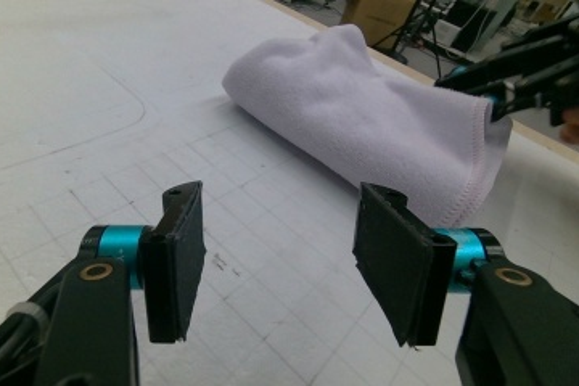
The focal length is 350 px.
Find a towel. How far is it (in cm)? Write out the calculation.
Pixel: (356, 113)
Edge pixels: (252, 50), (493, 182)
Size in pixels = sqrt((493 - 252)**2 + (182 - 50)**2) = 275 px
Real size ~ 18.0 cm
Depth = focal length * real size / size in pixels = 350 * 18.0 / 275 = 22.9 cm
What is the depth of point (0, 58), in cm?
25.0
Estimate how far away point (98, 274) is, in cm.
6.7
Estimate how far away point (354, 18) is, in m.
2.497
